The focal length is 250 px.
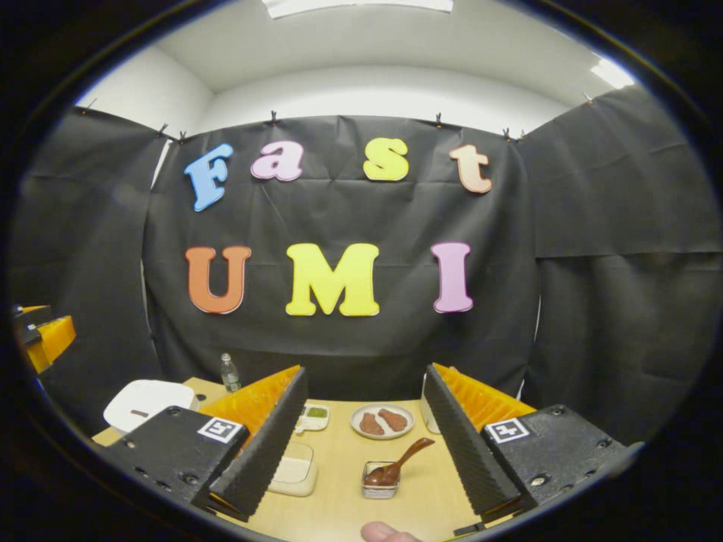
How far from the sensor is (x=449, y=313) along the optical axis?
0.918 m

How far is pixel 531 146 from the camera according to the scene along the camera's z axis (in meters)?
0.870

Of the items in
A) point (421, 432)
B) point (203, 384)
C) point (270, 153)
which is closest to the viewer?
point (421, 432)

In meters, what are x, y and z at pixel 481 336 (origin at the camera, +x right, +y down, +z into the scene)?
(0.512, 0.318, 0.911)

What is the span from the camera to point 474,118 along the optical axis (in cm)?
101.0

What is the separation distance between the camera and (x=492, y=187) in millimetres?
970

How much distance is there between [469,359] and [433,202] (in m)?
0.778

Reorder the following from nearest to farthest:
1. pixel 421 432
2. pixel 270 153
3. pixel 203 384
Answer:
1. pixel 421 432
2. pixel 203 384
3. pixel 270 153

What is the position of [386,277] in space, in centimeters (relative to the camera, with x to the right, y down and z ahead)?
(9.8, 2.8, 93.6)

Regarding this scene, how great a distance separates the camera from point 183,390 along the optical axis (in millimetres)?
448

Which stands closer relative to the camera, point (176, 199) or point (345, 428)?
point (345, 428)

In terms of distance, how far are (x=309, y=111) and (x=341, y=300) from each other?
1.110m

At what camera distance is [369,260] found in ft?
3.089

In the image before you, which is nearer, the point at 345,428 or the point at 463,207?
the point at 345,428

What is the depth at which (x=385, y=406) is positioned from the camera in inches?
27.83

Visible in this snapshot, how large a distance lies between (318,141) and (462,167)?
27.12 inches

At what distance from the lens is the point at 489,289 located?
928 mm

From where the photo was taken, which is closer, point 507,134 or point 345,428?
point 345,428

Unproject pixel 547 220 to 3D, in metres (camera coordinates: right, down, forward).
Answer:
(0.856, -0.270, 0.857)

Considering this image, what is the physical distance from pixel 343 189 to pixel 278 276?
47.9cm

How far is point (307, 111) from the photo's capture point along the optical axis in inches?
39.10

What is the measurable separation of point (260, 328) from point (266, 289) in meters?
0.180

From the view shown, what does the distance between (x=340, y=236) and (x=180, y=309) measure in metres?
0.775
